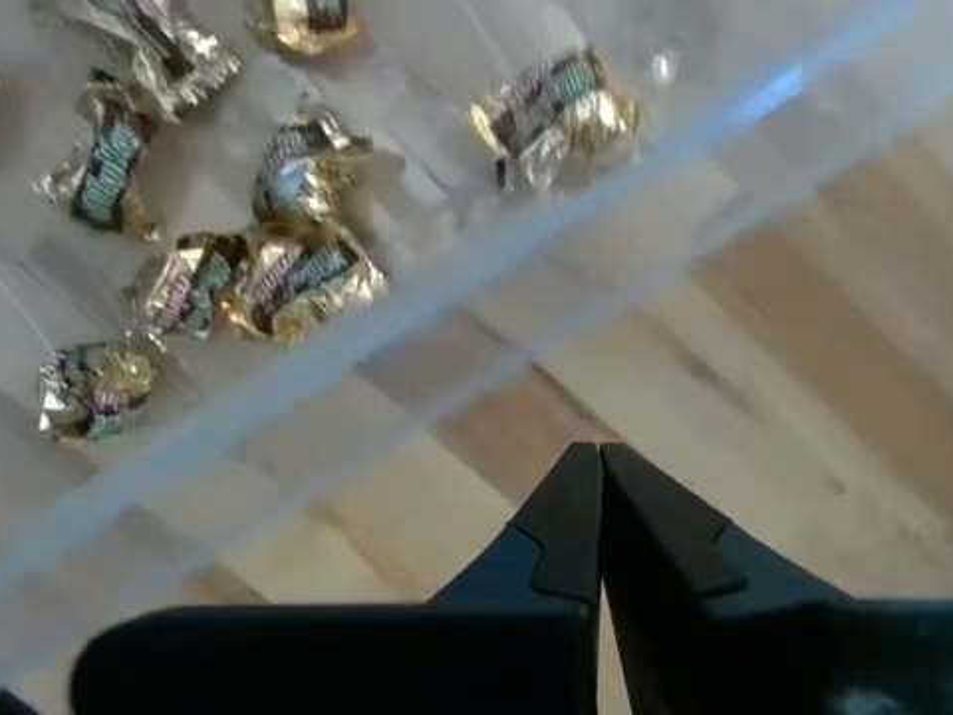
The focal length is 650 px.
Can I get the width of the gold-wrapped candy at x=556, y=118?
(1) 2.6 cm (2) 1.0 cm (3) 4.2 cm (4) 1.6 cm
(3) 4.2 cm
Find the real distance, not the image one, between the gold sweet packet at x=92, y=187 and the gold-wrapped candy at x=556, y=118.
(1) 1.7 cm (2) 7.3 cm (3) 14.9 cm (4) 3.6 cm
(3) 14.9 cm
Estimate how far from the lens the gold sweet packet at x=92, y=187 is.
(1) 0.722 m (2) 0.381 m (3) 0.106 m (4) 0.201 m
(4) 0.201 m
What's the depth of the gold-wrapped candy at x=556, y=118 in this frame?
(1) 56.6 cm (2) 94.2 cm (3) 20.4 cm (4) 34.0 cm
(3) 20.4 cm
